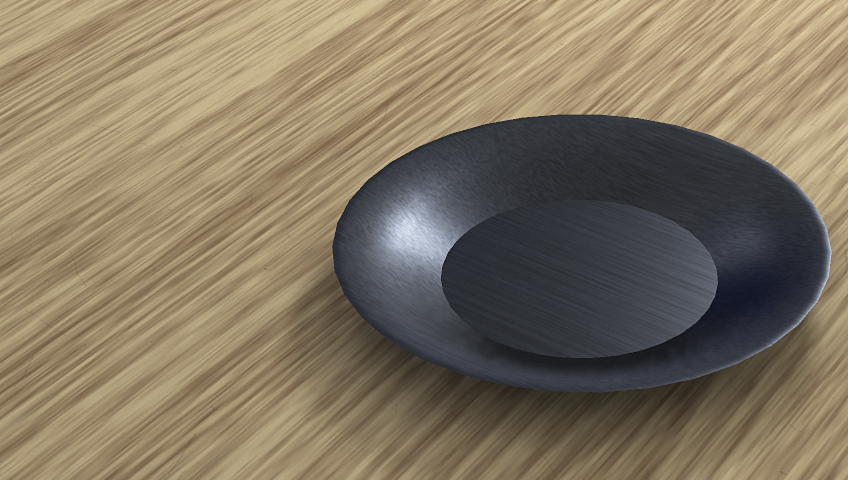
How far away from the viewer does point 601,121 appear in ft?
2.235

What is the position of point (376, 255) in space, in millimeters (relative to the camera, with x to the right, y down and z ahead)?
(-17, 5, 619)

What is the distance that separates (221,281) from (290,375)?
0.063 m

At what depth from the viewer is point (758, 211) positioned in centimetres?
63.4

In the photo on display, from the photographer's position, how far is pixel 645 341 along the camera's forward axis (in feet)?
1.930

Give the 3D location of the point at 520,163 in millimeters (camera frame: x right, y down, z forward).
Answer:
(37, -29, 672)

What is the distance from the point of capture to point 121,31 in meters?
0.805

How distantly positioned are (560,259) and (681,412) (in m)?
0.090

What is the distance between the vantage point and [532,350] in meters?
0.587

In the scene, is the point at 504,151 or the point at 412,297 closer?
the point at 412,297

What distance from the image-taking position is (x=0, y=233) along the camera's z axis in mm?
667

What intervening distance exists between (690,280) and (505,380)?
0.331 ft

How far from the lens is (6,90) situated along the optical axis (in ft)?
2.501

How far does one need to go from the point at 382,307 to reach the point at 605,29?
0.819 feet

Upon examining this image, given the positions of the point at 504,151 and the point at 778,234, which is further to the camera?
the point at 504,151

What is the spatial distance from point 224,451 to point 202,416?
0.020 meters

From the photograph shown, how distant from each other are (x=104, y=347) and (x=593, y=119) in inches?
8.29

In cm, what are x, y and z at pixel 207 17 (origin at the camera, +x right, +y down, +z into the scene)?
(-10.1, -10.4, 81.4)

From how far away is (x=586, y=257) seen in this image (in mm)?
631

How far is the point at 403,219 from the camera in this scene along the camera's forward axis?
641 millimetres

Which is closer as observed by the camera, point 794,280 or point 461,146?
point 794,280
